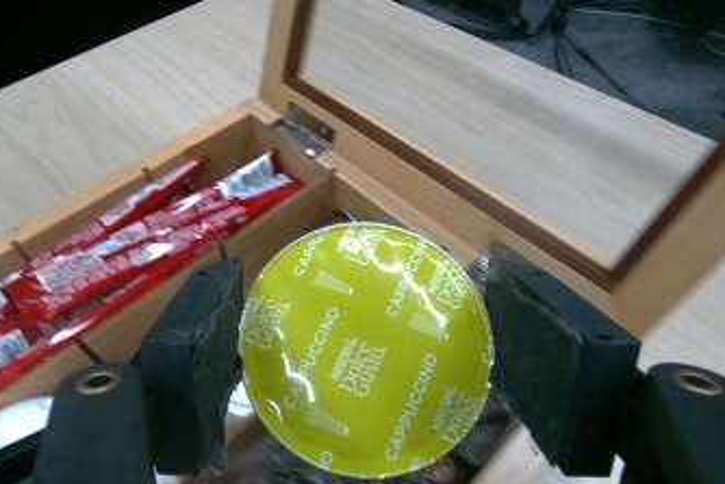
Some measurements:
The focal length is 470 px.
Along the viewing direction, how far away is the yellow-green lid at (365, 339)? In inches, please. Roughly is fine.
3 inches.
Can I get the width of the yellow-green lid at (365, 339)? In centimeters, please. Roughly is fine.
5 centimeters.
